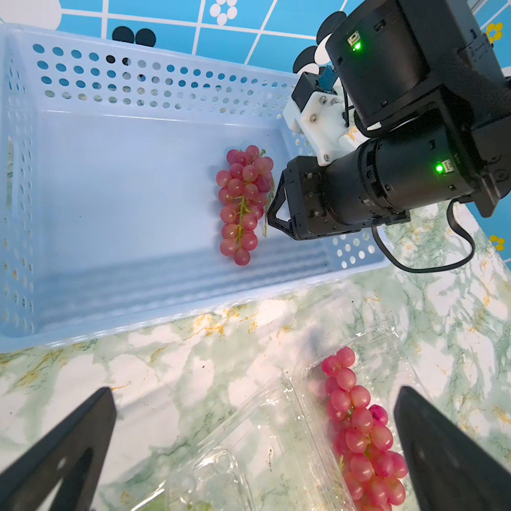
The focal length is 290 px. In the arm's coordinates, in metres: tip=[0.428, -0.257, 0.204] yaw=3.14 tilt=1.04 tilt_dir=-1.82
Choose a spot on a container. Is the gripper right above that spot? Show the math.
Container: pixel (265, 463)
Spot straight below the gripper: (167, 410)
Error right in the image ≈ 0.091 m
Error up in the image ≈ -0.039 m
Image right, in the arm's axes = (cos(yaw), sin(yaw)) = (cos(3.14), sin(3.14)) = (-1.000, 0.002)
Image up, in the arm's axes = (-sin(yaw), cos(yaw)) = (-0.002, -1.000)
Move = error right · image right + error up · image up = 0.091 · (-1.000, 0.002) + (-0.039) · (-0.002, -1.000) = (-0.091, 0.039) m
Goal = tip + move = (0.428, -0.257) + (-0.091, 0.039) = (0.337, -0.218) m
Length of the move = √((-0.091)² + 0.039²) = 0.099 m
Lined up (within 0.02 m)? 0.099 ≥ 0.02, so no
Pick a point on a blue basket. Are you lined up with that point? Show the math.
Blue basket: pixel (112, 124)
Spot straight below the gripper: (167, 410)
Error right in the image ≈ -0.101 m
Error up in the image ≈ 0.274 m
Image right, in the arm's axes = (cos(yaw), sin(yaw)) = (cos(3.14), sin(3.14)) = (-1.000, 0.002)
Image up, in the arm's axes = (-sin(yaw), cos(yaw)) = (-0.002, -1.000)
Move = error right · image right + error up · image up = -0.101 · (-1.000, 0.002) + 0.274 · (-0.002, -1.000) = (0.100, -0.274) m
Goal = tip + move = (0.428, -0.257) + (0.100, -0.274) = (0.528, -0.531) m
Length of the move = √(0.100² + (-0.274)²) = 0.292 m
Lined up (within 0.02 m)? 0.292 ≥ 0.02, so no
